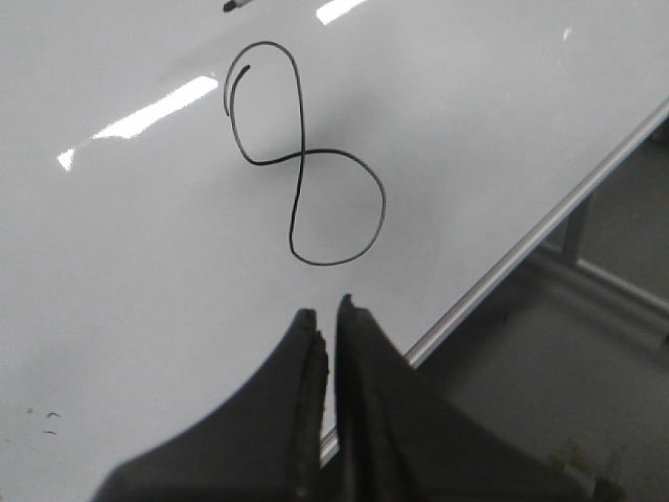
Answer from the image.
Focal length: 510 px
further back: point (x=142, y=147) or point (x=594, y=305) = point (x=594, y=305)
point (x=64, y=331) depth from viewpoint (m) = 0.315
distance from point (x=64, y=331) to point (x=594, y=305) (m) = 1.255
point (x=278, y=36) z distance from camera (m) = 0.378
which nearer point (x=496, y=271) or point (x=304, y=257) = point (x=304, y=257)
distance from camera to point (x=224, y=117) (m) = 0.359
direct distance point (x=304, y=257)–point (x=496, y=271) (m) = 0.199
